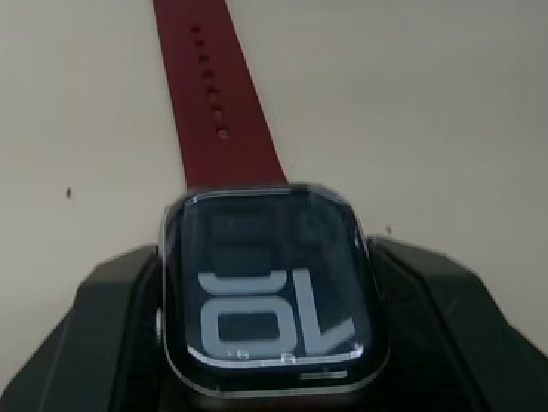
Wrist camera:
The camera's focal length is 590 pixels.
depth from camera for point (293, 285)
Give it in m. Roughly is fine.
The camera is 0.09 m from point (293, 285).
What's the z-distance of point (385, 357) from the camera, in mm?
84 mm.
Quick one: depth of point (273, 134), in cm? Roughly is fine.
It's roughly 13 cm from the lens.
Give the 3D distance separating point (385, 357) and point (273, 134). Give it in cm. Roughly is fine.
It comes to 6 cm.
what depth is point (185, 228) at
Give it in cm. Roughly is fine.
I'd say 10 cm.
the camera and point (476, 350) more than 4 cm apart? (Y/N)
Y
